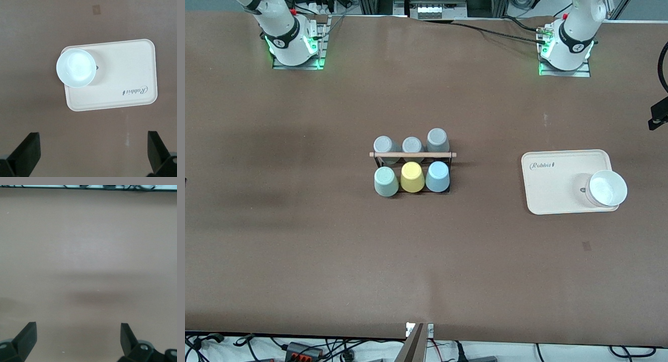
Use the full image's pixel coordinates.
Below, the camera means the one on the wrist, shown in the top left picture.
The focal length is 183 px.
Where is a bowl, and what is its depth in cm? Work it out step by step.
Location: (76, 68)
Opposite edges: (56, 68), (96, 68)
Size in the image = 96 - 56 = 40 px
Actual size ~ 12.0 cm
Depth = focal length * actual size / size in the image = 183 * 12.0 / 40 = 54.9 cm
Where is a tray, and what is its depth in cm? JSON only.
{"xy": [132, 69], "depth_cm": 60.6}
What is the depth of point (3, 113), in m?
0.622
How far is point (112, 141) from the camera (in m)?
0.644
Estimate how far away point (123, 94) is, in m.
0.618
